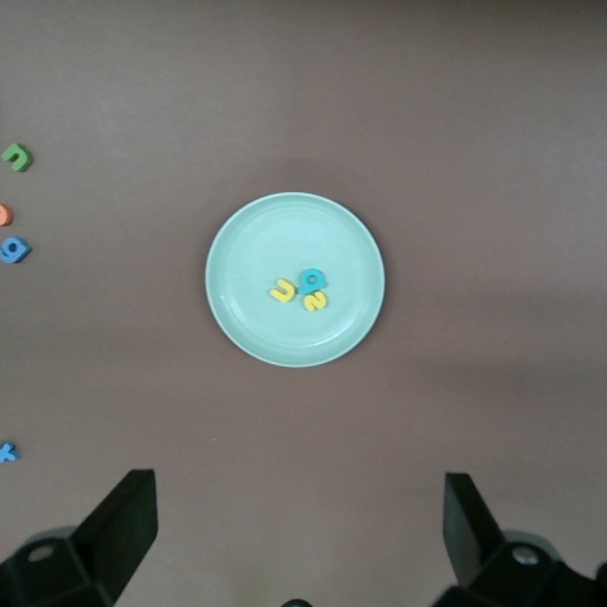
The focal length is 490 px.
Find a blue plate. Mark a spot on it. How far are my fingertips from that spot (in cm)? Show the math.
Where the fingertips would meet: at (304, 483), depth ≈ 16.4 cm
Blue plate: at (285, 234), depth ≈ 55.2 cm
Forward = object depth - fingertip depth = 55.2 - 16.4 = 38.8 cm
Right of the fingertips ≈ -4.8 cm
Down from the fingertips ≈ -14.0 cm
Total distance = sqrt(forward^2 + right^2 + down^2) = sqrt(38.8^2 + (-4.8)^2 + (-14.0)^2) = 41.5 cm
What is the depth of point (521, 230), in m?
0.55
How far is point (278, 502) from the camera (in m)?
0.64
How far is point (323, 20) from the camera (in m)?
0.51
